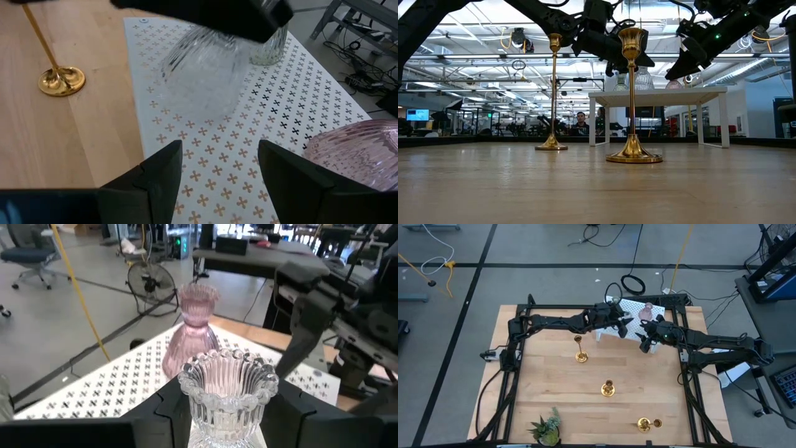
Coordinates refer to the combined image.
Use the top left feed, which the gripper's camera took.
Estimate the true distance between point <278, 87> and point <22, 100>. In millimeters, please. No need to be exact. Format: JSON
Answer:
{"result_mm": 368}
Find the depth of point <89, 163>. In millimeters, please. No need to be exact. Format: JSON
Answer:
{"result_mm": 266}
Distance of point <124, 107> from camera < 800 mm? Format: JSON
Answer:
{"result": true}
